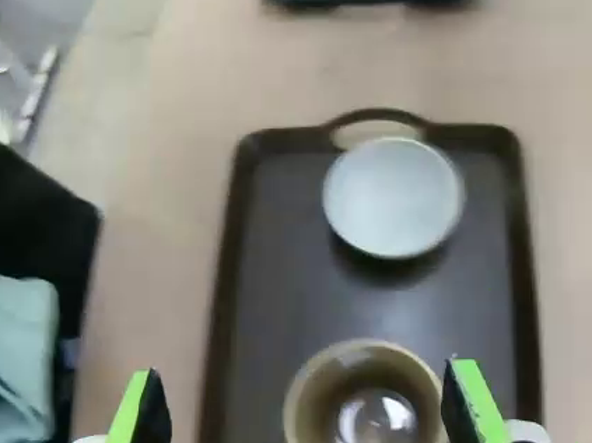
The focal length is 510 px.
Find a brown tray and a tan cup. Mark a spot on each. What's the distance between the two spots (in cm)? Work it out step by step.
Brown tray: pixel (297, 292), depth ≈ 46.3 cm
Tan cup: pixel (361, 415), depth ≈ 41.0 cm
Gap across the image ≈ 11.5 cm
Depth gap = 46.3 - 41.0 = 5.3 cm
Straight-line distance = √(gap across the image² + depth gap²) = √(11.5² + 5.3²) = 12.7 cm
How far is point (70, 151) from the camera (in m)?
1.70
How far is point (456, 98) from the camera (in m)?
0.53
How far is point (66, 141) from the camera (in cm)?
172.6
